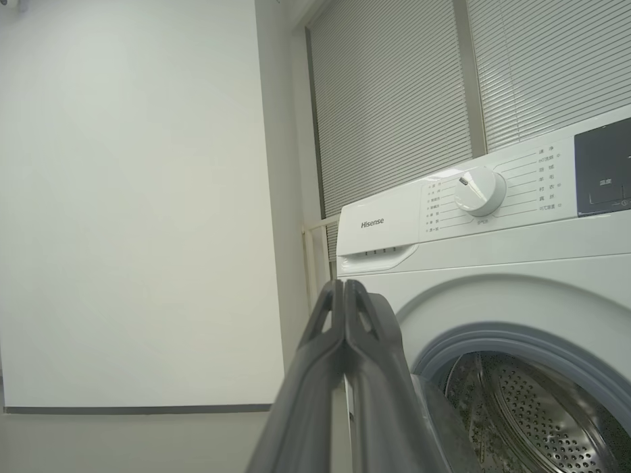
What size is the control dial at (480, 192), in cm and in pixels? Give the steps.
True size ≈ 5.9 cm
Edge pixels: (474, 216), (487, 168)
Apparent size = √((487 − 474)² + (216 − 168)²) = 50 px
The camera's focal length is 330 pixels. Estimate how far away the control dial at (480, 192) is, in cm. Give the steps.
Distance = focal length × true size ÷ apparent size = 330 × 5.9 ÷ 50 = 38.9 cm
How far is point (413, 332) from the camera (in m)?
0.462
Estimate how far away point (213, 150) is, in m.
1.669
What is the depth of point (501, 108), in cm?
129.2
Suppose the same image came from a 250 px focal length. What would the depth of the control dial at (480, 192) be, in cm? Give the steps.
Distance = focal length × true size ÷ apparent size = 250 × 5.9 ÷ 50 = 29.5 cm
